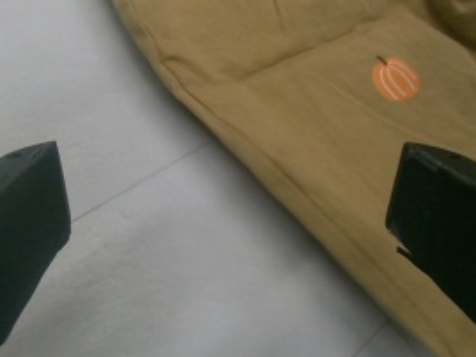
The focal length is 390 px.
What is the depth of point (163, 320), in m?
0.13
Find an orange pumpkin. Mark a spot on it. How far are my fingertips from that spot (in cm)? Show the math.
Where the fingertips would meet: pixel (218, 181), depth ≈ 10.8 cm
Orange pumpkin: pixel (395, 80), depth ≈ 18.4 cm
Forward = object depth − fingertip depth = 18.4 − 10.8 = 7.6 cm
Right of the fingertips ≈ 8.8 cm
Down from the fingertips ≈ -5.2 cm
Straight-line distance = √(forward² + right² + down²) = √(7.6² + 8.8² + (-5.2)²) = 12.7 cm
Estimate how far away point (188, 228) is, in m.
0.14
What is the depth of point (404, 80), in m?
0.18
